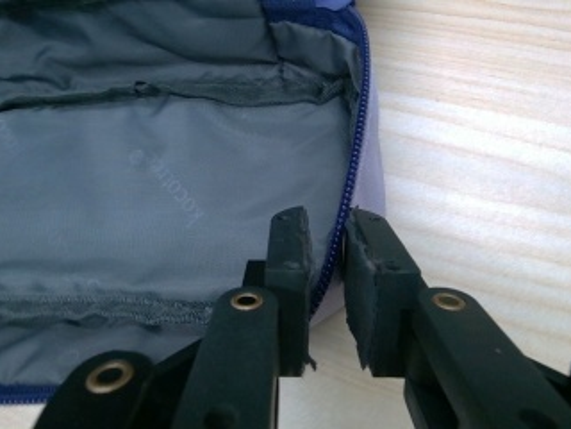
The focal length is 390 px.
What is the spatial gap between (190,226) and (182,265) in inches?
0.65

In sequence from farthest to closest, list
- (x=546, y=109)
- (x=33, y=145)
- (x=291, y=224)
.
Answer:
(x=33, y=145) → (x=546, y=109) → (x=291, y=224)

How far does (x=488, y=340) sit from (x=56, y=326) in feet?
0.49

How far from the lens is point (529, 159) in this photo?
14.5 cm

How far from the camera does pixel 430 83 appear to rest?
0.16 metres

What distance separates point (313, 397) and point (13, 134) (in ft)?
0.59

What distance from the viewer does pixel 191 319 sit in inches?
5.09

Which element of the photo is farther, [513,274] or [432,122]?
[432,122]

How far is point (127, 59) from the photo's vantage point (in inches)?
7.03

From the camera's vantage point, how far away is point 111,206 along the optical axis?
16.4 cm

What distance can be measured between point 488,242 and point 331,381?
74 millimetres

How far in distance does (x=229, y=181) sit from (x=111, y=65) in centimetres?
8.4

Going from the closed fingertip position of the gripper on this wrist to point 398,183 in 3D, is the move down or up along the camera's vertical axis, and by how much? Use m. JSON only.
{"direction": "up", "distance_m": 0.021}

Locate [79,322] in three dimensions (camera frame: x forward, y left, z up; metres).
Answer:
(0.144, 0.077, -0.040)

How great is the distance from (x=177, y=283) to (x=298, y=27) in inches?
4.31

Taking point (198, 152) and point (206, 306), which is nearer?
point (206, 306)

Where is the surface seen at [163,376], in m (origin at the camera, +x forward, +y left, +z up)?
(0.063, 0.020, -0.026)

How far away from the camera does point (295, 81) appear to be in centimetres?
16.6

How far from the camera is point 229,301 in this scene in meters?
0.07

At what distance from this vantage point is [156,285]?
0.14m

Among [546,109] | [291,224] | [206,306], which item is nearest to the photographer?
[291,224]

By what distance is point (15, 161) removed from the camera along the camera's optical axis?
180 millimetres

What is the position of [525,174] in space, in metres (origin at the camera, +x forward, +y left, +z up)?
(0.144, -0.090, 0.015)

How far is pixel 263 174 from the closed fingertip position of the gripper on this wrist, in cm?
5.5

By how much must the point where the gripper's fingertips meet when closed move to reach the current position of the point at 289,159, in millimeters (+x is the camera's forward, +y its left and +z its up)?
(45, 8, 31)

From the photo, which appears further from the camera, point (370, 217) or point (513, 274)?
point (513, 274)

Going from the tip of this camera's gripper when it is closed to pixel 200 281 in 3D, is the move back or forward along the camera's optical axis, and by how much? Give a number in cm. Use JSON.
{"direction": "forward", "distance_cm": 2.5}
